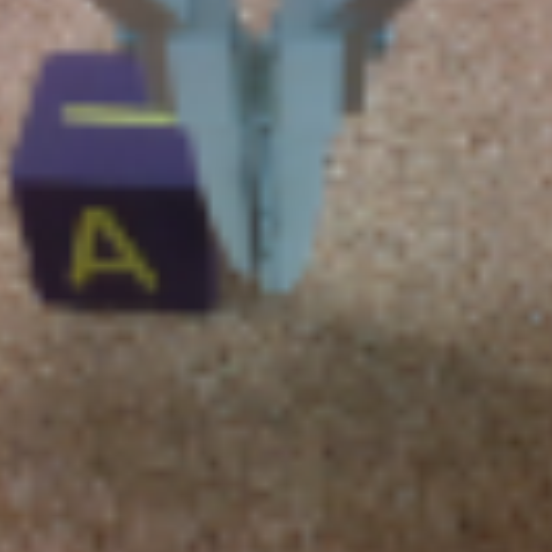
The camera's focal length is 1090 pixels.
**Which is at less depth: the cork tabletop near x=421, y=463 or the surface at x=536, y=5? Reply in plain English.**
Between the cork tabletop near x=421, y=463 and the surface at x=536, y=5, the one closer to the camera is the cork tabletop near x=421, y=463.

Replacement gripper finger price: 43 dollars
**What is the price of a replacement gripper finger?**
43 dollars

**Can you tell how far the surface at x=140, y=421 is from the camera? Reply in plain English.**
The surface at x=140, y=421 lies at roughly 19.6 centimetres from the camera.

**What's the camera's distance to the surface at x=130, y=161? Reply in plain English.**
In this image, the depth of the surface at x=130, y=161 is roughly 18.3 centimetres.

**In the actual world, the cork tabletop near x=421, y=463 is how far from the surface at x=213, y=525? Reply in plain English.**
Straight-line distance, the cork tabletop near x=421, y=463 to the surface at x=213, y=525: 3.7 centimetres.

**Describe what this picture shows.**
A light blue gripper points down over a speckled brown surface, next to a purple cube with yellow markings, including a letter A.

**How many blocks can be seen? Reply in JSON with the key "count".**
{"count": 1}

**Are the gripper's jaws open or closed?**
Closed, or very nearly

